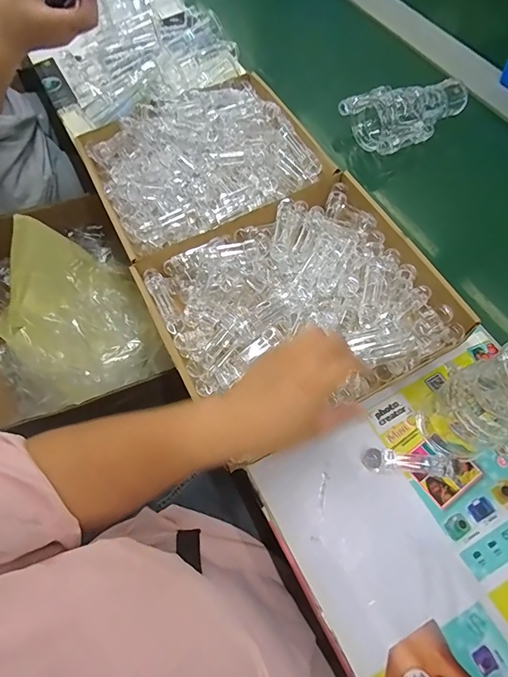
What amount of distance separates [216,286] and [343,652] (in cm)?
38.6

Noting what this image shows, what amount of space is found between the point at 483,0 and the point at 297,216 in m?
1.135

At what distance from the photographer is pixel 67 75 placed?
77.6 centimetres

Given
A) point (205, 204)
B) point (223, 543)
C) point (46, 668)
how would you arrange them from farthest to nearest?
point (205, 204) → point (223, 543) → point (46, 668)

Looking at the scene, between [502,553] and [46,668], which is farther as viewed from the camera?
[502,553]

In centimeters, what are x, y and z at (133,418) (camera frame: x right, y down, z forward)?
(-10.4, 6.9, 35.4)

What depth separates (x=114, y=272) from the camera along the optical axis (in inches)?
32.01

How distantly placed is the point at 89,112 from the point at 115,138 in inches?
3.59

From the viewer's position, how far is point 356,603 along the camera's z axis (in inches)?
15.29

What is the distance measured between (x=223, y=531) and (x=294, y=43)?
1.621 metres

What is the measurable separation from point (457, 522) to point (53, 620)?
0.369 metres

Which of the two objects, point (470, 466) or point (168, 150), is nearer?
point (470, 466)

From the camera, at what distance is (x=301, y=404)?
0.321 meters

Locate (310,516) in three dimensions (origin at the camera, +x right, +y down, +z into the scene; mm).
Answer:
(58, 183, 422)

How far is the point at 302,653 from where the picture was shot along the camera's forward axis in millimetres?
405

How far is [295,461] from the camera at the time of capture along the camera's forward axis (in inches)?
17.44

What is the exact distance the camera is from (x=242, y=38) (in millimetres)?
1709

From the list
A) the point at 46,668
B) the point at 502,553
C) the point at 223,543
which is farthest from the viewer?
the point at 223,543

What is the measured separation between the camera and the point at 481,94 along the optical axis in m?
0.772

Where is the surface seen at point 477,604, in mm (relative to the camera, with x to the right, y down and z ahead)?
(207, 246, 380)

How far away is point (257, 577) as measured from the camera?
461 millimetres

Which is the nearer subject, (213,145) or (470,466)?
(470,466)

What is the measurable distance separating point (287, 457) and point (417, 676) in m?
0.216
